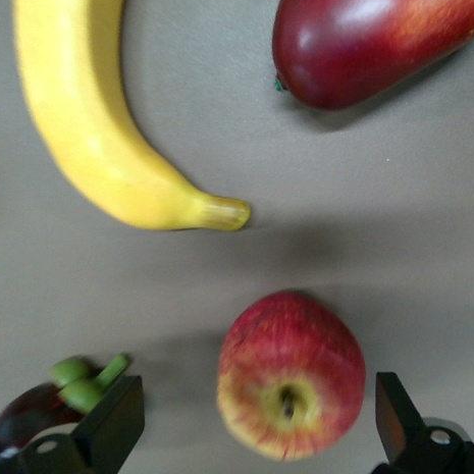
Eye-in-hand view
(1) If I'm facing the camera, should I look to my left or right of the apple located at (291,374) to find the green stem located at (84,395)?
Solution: right
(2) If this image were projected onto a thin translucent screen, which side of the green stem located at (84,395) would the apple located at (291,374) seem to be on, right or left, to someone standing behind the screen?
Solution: left
